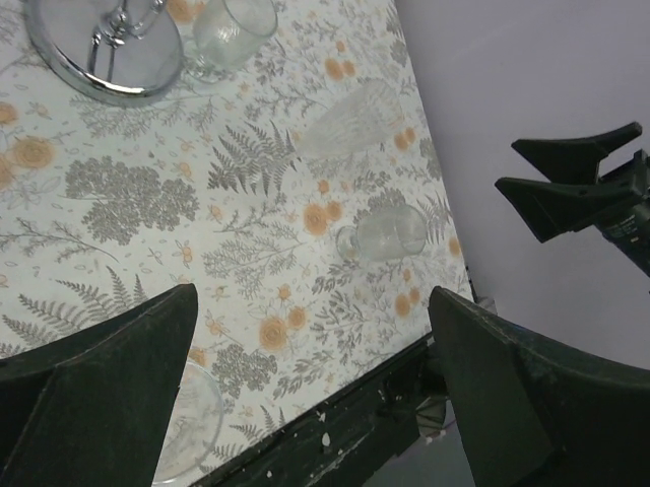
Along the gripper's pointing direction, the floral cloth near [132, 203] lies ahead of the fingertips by 210 mm.
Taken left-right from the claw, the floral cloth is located 188 mm to the left.
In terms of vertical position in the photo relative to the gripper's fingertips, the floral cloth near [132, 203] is further up.
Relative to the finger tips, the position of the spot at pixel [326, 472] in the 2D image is lower.
